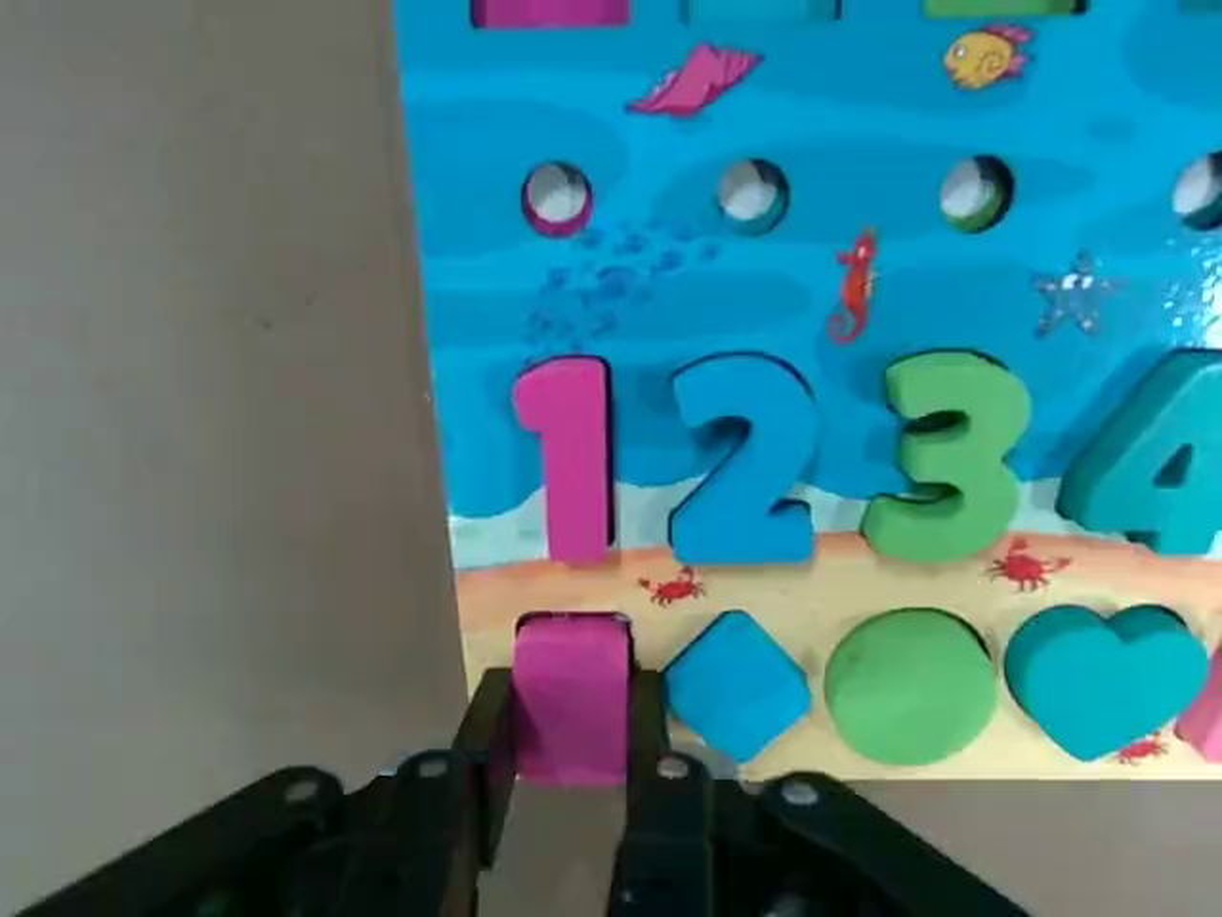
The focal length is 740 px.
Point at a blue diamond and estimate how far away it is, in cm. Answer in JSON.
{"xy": [741, 682], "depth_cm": 14.5}
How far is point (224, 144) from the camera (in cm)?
12.6
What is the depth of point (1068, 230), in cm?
12.1
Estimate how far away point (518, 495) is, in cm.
13.9
